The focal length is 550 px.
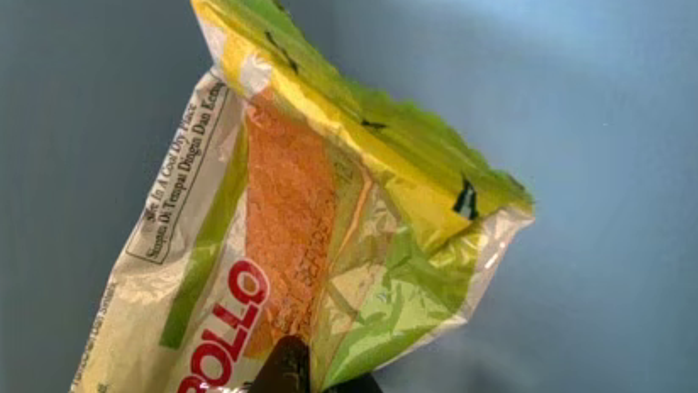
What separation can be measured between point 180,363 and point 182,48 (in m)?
0.056

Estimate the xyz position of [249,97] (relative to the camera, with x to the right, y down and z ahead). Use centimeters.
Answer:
(-1.6, -1.6, 8.9)

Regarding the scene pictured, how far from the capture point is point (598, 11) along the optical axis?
0.106 metres

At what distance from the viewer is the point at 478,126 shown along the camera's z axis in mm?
104

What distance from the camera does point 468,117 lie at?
103mm

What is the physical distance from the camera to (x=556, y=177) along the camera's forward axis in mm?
107

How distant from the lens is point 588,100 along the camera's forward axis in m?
0.106

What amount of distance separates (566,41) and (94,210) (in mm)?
93

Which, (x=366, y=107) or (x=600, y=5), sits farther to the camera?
(x=600, y=5)

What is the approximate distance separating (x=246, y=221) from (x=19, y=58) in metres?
0.050

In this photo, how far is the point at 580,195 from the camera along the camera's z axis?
0.107 meters

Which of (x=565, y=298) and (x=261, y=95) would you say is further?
(x=565, y=298)

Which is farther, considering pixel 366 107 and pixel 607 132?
pixel 607 132

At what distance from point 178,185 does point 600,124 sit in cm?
7.9

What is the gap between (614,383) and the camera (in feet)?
0.364

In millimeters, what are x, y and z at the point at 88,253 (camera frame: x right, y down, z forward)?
(-47, 10, 97)

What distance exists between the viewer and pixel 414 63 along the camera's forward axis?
101mm

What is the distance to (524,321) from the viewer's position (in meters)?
0.108

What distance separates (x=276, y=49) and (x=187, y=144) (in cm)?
2.4

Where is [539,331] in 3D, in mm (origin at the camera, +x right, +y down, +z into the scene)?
(36, 25, 108)

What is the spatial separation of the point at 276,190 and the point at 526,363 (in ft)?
0.190
